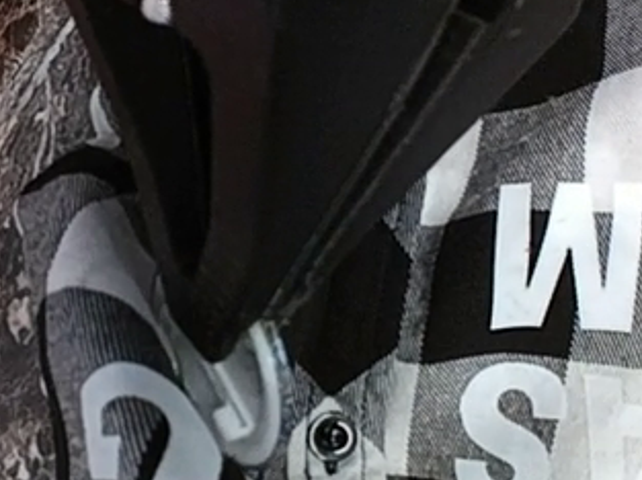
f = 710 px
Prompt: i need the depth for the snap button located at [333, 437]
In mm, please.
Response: 170

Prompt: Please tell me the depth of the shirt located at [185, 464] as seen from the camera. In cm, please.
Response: 9.2

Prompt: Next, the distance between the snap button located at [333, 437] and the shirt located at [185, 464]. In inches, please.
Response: 3.3

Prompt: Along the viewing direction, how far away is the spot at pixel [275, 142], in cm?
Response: 6.7

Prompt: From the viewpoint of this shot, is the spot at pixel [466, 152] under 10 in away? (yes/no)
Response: yes

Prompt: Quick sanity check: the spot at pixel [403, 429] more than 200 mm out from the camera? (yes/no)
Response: no

